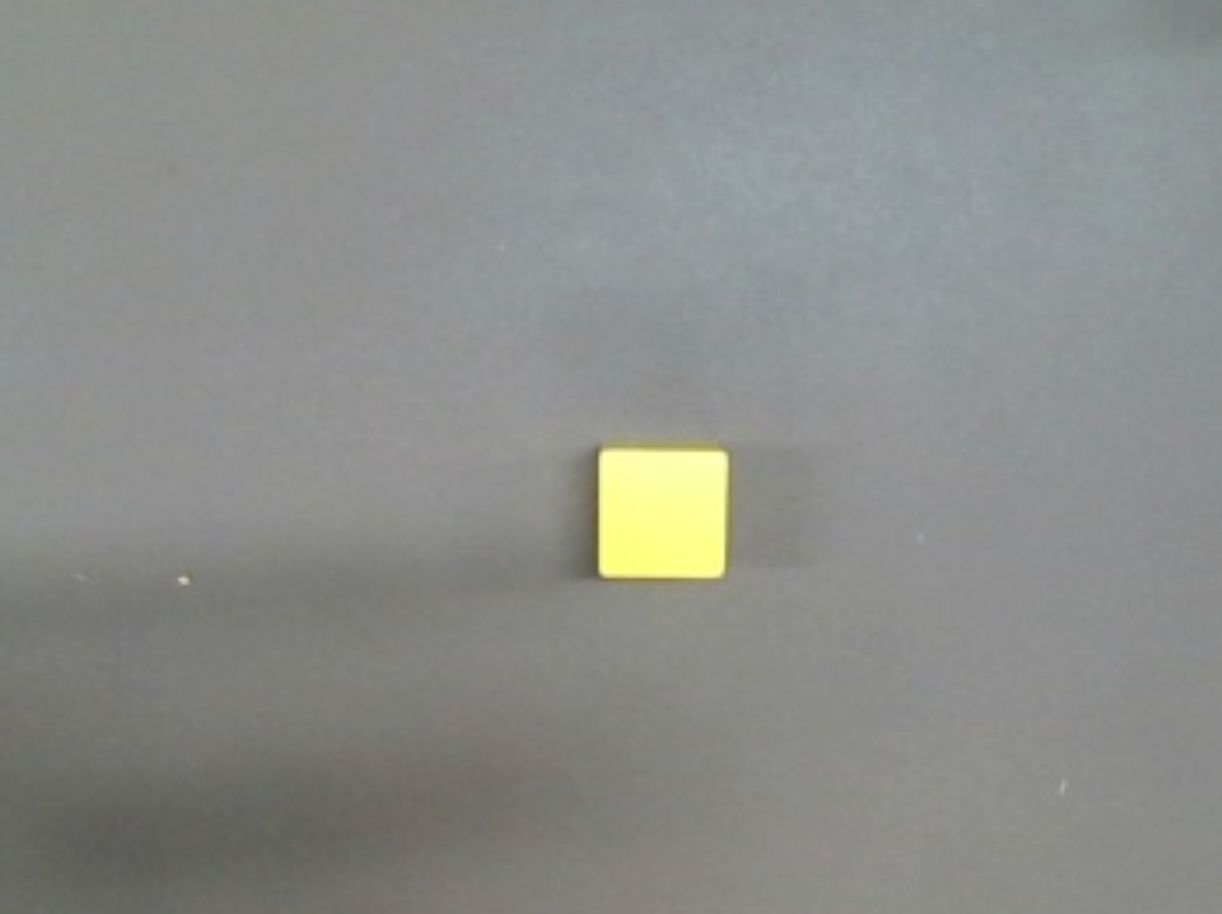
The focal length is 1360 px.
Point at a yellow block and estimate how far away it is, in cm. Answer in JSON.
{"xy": [663, 499], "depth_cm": 52.6}
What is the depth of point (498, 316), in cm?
55.9
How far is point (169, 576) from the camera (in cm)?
58.3
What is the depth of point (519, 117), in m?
0.542
